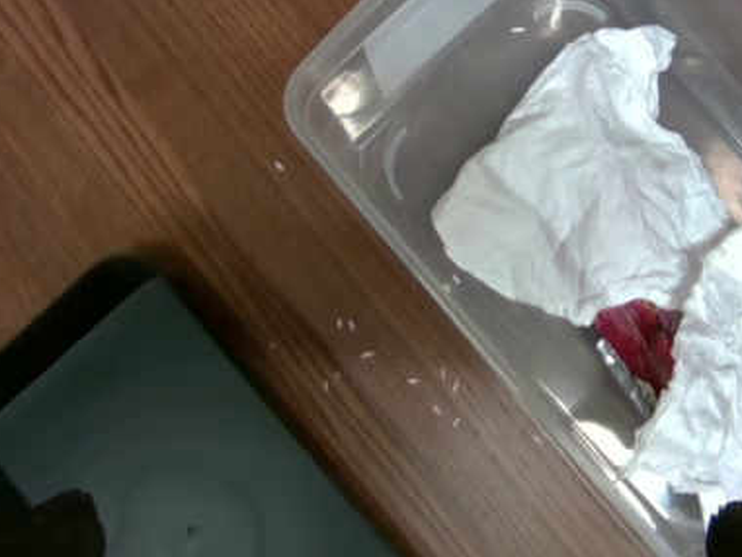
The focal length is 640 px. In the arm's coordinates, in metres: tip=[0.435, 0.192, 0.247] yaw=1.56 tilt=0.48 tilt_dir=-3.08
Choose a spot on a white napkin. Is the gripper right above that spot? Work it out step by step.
White napkin: pixel (582, 219)
Spot straight below the gripper: (424, 377)
Gap right in the picture: about 0.076 m
Gap up in the picture: about 0.080 m
Picture right, in the arm's axes = (cos(yaw), sin(yaw)) = (cos(1.56), sin(1.56)) = (0.011, 1.000)
Picture up, in the arm's axes = (-sin(yaw), cos(yaw)) = (-1.000, 0.011)
Move = gap right * picture right + gap up * picture up = 0.076 * (0.011, 1.000) + 0.080 * (-1.000, 0.011) = (-0.079, 0.077) m
Goal = tip + move = (0.435, 0.192) + (-0.079, 0.077) = (0.356, 0.269) m
Length of the move = sqrt((-0.079)^2 + 0.077^2) = 0.110 m
Lined up (within 0.02 m)? 0.110 >= 0.02, so no
